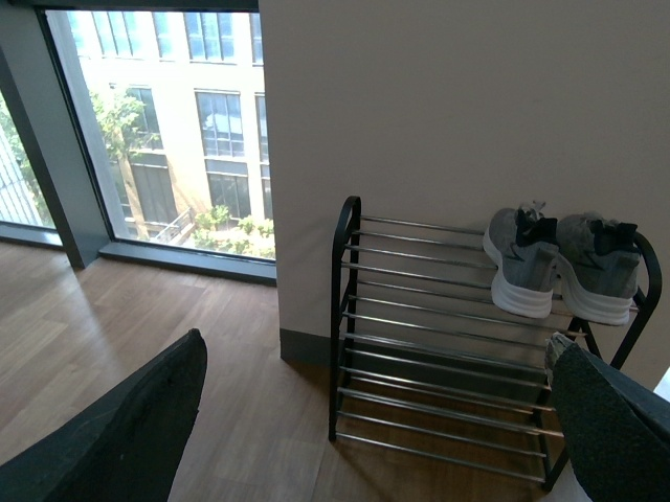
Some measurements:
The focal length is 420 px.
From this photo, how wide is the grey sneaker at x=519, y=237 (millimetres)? Around 88 mm
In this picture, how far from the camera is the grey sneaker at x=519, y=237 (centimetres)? Around 56.9 cm
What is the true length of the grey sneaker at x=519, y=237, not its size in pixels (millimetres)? Around 154 mm
